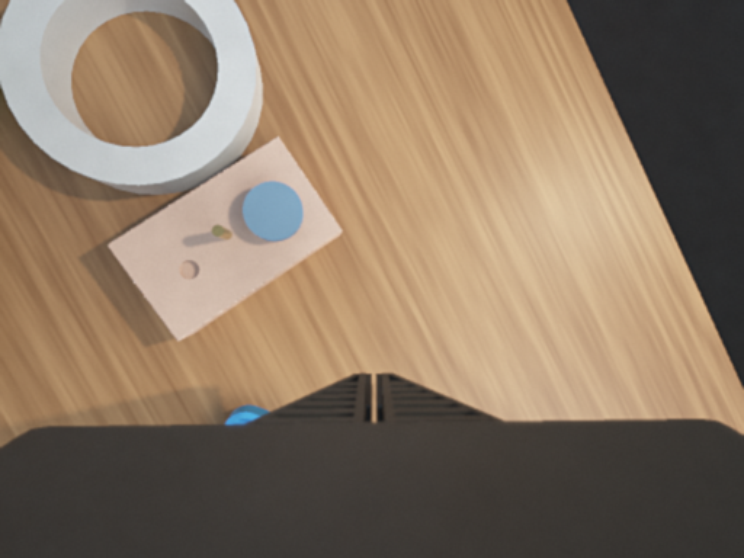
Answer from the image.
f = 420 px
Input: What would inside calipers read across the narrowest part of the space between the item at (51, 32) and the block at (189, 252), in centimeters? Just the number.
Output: 0.7
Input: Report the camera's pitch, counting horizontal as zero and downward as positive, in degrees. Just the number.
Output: 82
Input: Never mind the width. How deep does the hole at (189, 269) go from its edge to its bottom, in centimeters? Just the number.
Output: 0.3
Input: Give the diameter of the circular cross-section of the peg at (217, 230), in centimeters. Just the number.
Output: 0.5
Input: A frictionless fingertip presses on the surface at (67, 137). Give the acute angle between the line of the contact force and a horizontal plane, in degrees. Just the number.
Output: 90
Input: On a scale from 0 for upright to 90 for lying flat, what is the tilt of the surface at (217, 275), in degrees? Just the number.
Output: 90
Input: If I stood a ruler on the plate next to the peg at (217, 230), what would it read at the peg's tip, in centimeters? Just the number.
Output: 1.8
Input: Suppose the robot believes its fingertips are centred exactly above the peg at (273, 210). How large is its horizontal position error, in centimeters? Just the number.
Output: 8.1
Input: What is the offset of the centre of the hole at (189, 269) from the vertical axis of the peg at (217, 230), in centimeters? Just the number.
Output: 2.3
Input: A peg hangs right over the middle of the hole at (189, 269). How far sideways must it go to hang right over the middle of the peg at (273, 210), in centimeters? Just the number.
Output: 4.7
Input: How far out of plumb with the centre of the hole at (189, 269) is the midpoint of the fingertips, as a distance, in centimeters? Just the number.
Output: 8.9
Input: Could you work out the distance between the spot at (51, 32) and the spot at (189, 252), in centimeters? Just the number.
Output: 11.6
